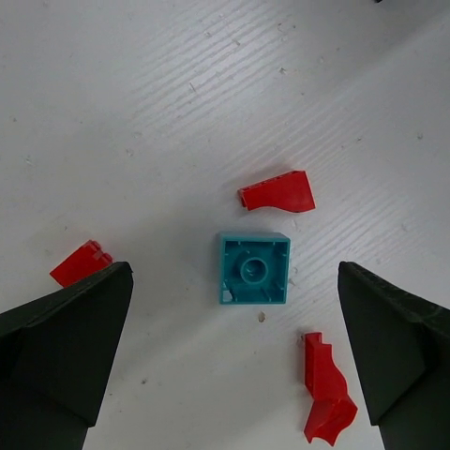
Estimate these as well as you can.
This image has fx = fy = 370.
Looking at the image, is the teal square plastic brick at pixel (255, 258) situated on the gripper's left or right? right
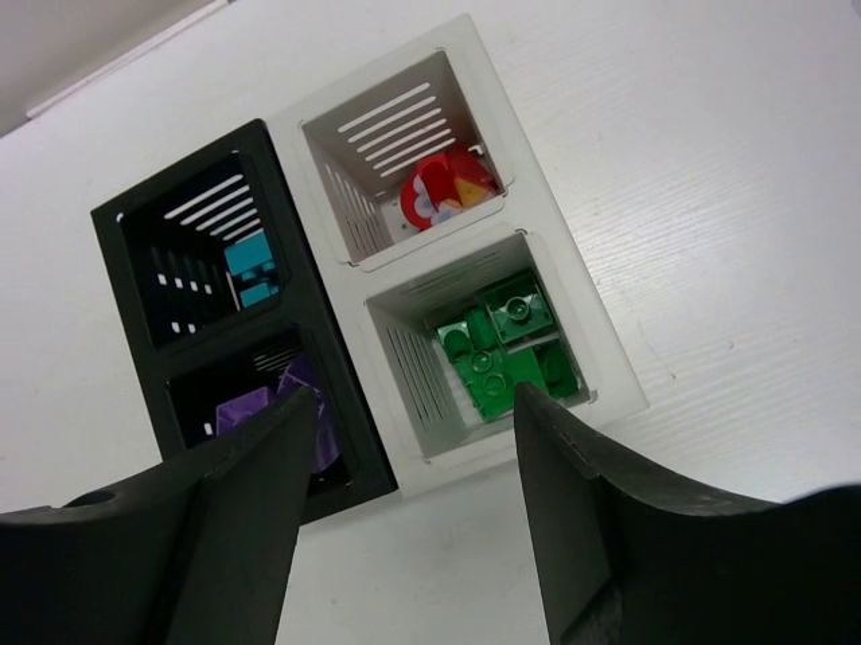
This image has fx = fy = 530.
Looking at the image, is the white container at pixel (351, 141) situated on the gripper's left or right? left
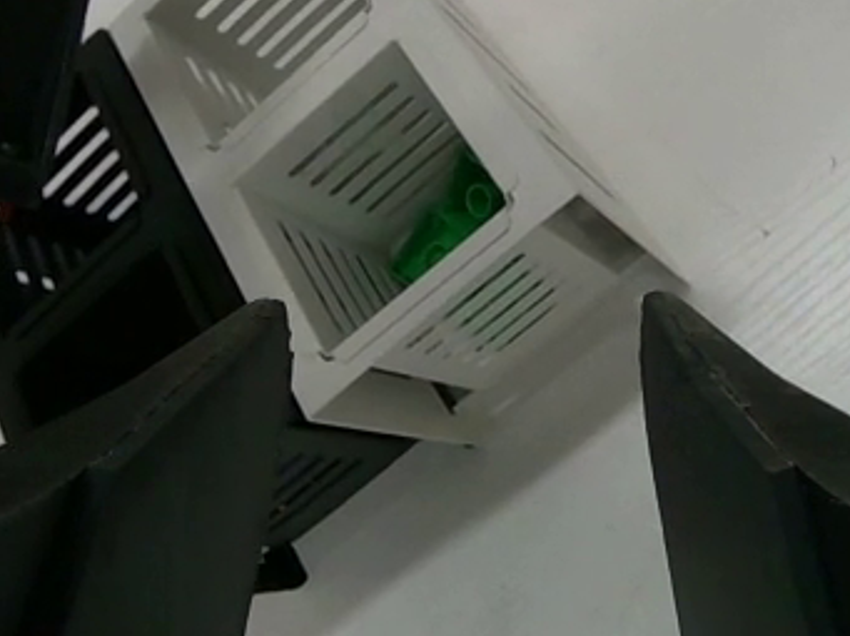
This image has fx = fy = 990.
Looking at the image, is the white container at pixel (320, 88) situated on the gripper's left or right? left
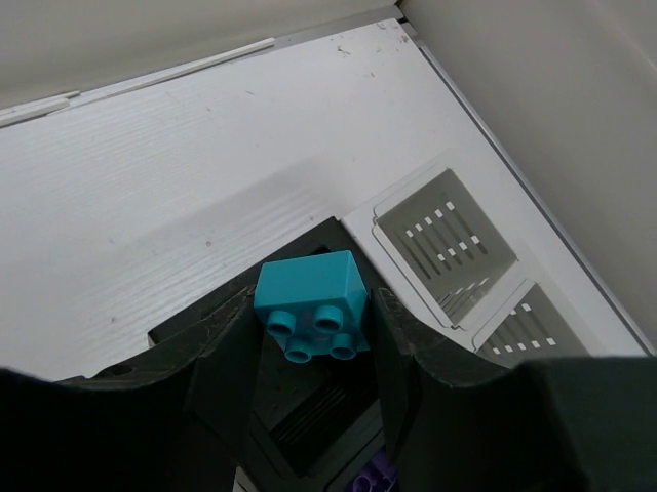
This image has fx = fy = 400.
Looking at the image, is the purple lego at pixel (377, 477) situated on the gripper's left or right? right
